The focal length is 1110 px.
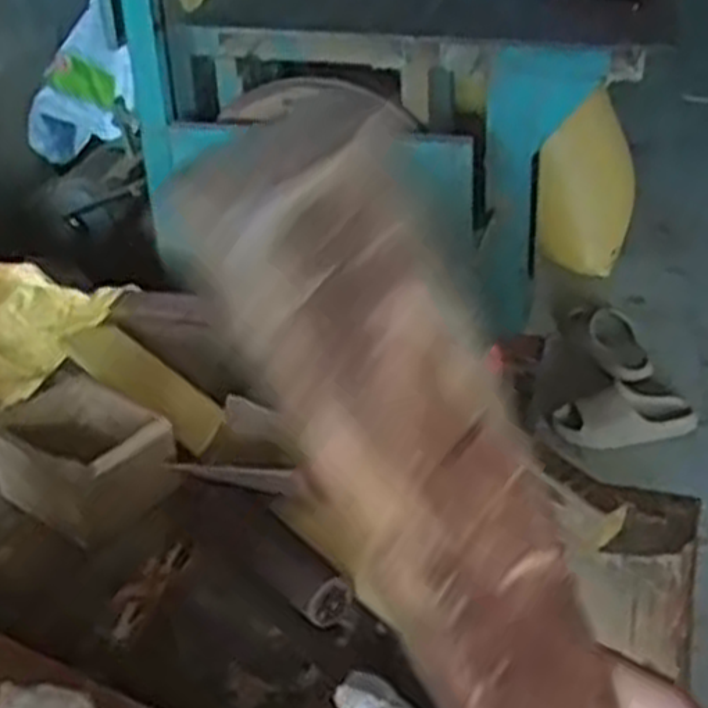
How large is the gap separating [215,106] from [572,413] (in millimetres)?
841

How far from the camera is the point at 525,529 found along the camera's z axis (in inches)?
10.27

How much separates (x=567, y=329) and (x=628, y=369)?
0.194 m

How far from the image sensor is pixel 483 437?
243 mm

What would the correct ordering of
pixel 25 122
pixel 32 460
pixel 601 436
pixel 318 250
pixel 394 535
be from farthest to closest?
pixel 25 122
pixel 601 436
pixel 32 460
pixel 394 535
pixel 318 250

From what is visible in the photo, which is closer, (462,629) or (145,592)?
(462,629)

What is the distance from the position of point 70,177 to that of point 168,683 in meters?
1.713

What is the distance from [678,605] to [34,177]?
6.217 ft

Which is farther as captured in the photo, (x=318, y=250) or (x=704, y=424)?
(x=704, y=424)

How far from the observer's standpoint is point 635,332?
6.980 ft

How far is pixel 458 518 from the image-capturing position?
24.7cm

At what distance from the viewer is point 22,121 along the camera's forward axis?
7.692 ft

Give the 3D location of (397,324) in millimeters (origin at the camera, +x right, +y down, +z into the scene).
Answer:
(9, -6, 221)

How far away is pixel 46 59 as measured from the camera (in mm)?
2321

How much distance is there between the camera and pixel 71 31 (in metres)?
2.326

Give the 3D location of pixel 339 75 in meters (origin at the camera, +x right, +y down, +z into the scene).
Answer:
(-0.026, -0.495, 1.957)

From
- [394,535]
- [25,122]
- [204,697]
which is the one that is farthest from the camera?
[25,122]

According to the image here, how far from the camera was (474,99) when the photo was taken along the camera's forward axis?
2.003 metres

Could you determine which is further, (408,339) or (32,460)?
(32,460)

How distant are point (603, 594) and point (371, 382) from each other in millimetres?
653

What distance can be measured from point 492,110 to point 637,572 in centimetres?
121.4

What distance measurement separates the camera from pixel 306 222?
0.203 m

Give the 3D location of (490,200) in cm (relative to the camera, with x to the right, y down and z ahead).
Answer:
(24.3, -27.2, 194.7)
